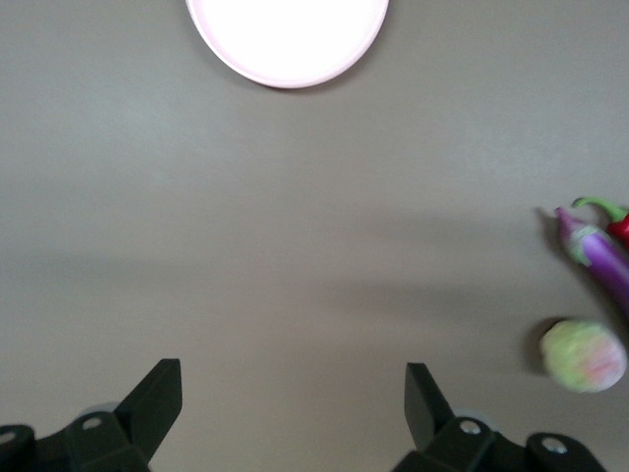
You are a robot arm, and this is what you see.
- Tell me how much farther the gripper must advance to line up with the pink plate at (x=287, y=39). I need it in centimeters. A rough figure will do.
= 24
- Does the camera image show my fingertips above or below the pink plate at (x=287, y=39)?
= below
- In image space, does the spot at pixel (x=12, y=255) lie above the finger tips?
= yes
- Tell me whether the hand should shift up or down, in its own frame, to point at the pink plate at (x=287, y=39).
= up
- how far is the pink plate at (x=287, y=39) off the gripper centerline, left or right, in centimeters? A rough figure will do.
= 2 to the left
